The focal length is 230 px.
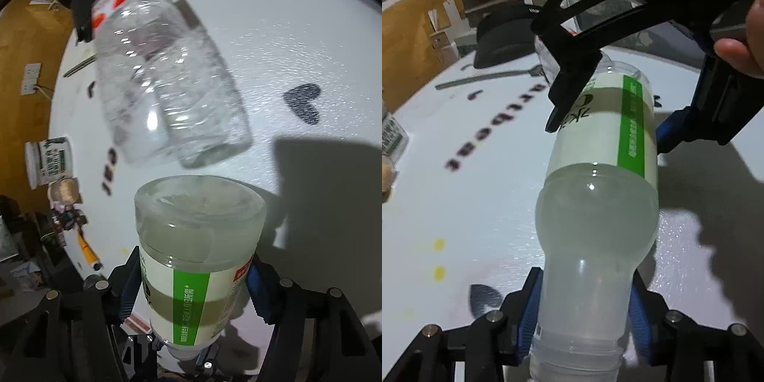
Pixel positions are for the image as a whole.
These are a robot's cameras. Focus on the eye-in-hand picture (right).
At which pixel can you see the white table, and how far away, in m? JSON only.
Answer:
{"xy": [438, 204], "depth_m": 0.190}

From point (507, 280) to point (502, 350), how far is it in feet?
0.278

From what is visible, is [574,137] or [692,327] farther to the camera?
[574,137]

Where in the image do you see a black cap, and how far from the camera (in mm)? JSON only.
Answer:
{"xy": [507, 40], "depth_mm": 331}

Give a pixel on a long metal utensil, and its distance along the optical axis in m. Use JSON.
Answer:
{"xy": [489, 78], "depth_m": 0.319}

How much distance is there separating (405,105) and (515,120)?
0.348 meters

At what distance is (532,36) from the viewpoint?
13.54 inches

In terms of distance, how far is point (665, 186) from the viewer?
16.6 centimetres

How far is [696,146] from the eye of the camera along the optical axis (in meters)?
0.185

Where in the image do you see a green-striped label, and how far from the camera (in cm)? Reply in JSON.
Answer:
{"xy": [602, 131], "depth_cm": 11.3}

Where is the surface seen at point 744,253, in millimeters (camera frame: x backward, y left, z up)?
(-125, -127, -42)

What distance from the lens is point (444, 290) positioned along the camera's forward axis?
0.143m

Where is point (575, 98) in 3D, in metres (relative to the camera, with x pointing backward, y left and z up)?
(-0.117, -0.001, 0.052)

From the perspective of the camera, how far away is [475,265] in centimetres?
15.2

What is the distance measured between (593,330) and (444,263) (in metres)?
0.137

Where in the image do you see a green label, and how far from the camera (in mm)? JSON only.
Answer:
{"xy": [632, 128], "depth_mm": 115}

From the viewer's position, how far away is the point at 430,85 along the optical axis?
0.386 m

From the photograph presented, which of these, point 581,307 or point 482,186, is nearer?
point 581,307

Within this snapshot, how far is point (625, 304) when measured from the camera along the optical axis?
9.0 cm

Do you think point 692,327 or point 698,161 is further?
point 698,161

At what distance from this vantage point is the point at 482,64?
1.155 feet

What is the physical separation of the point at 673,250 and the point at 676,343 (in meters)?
0.088
